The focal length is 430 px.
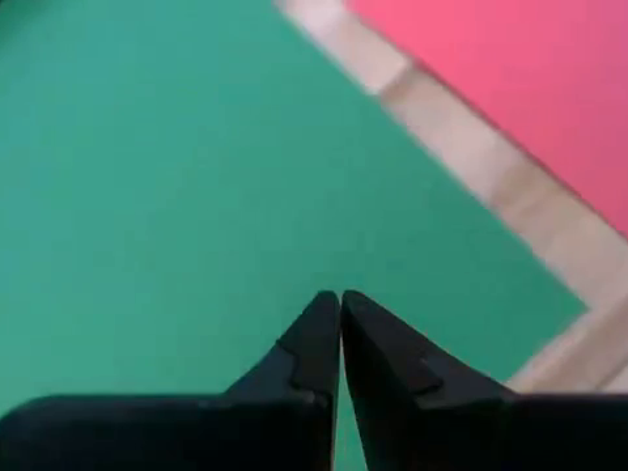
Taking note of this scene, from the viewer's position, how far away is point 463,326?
0.172m

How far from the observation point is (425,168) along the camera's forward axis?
18.4 centimetres

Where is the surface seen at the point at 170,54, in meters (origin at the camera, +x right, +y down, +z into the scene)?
(-0.071, -0.090, 0.209)

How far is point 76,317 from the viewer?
0.630 feet

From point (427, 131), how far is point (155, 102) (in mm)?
130

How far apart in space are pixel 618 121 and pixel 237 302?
0.178 metres

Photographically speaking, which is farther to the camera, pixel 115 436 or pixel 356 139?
pixel 356 139

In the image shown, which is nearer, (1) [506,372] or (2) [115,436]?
(2) [115,436]

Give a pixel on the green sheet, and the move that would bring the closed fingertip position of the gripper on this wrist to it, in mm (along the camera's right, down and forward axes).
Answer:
[185, 196], offset (-68, -38, 86)

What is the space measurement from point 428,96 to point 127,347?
17.5 cm

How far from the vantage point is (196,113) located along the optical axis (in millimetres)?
202

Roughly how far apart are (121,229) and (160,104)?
6.4 cm

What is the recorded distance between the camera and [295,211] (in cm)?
18.8

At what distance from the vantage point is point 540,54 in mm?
185

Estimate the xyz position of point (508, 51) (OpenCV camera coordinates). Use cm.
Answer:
(8.5, -8.1, 18.7)

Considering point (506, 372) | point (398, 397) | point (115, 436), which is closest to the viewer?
point (115, 436)

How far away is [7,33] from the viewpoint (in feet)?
0.730

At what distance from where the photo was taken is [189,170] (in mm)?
197
